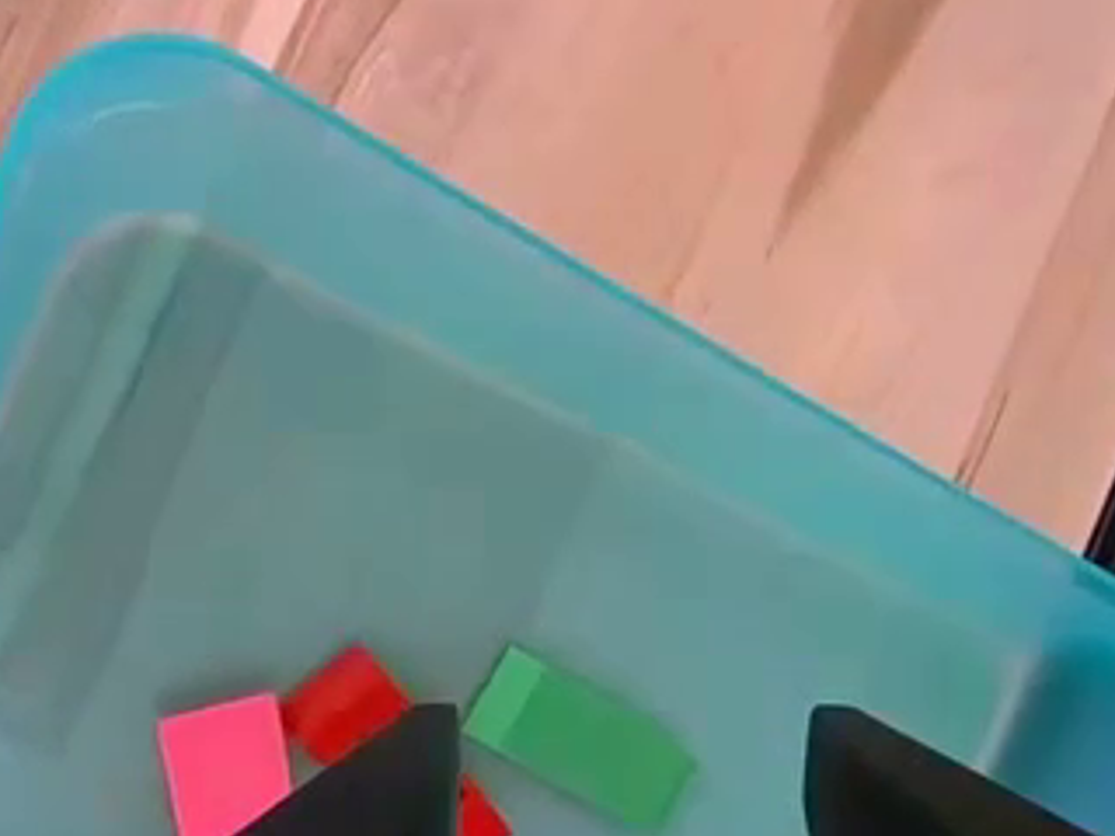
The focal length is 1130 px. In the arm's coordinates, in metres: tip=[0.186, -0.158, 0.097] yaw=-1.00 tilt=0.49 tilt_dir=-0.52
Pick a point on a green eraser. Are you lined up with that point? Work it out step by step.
Green eraser: pixel (545, 719)
Going straight down, the gripper lands at: (340, 596)
Gap right in the image ≈ 0.039 m
Gap up in the image ≈ -0.028 m
Image right, in the arm's axes = (cos(yaw), sin(yaw)) = (cos(-1.00), sin(-1.00)) = (0.540, -0.841)
Image up, in the arm's axes = (-sin(yaw), cos(yaw)) = (0.841, 0.540)
Move = gap right × image right + gap up × image up = 0.039 × (0.540, -0.841) + (-0.028) × (0.841, 0.540) = (-0.002, -0.048) m
Goal = tip + move = (0.186, -0.158) + (-0.002, -0.048) = (0.184, -0.206) m
Distance to move = √((-0.002)² + (-0.048)²) = 0.048 m
Lined up (within 0.02 m)? 0.048 ≥ 0.02, so no
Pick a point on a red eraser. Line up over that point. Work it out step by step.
Red eraser: pixel (343, 708)
Going straight down, the gripper lands at: (340, 596)
Gap right in the image ≈ -0.001 m
Gap up in the image ≈ -0.021 m
Image right, in the arm's axes = (cos(yaw), sin(yaw)) = (cos(-1.00), sin(-1.00)) = (0.540, -0.841)
Image up, in the arm's axes = (-sin(yaw), cos(yaw)) = (0.841, 0.540)
Move = gap right × image right + gap up × image up = -0.001 × (0.540, -0.841) + (-0.021) × (0.841, 0.540) = (-0.018, -0.010) m
Goal = tip + move = (0.186, -0.158) + (-0.018, -0.010) = (0.168, -0.168) m
Distance to move = √((-0.018)² + (-0.010)²) = 0.021 m
Lined up already (within 0.02 m)? 0.021 ≥ 0.02, so no
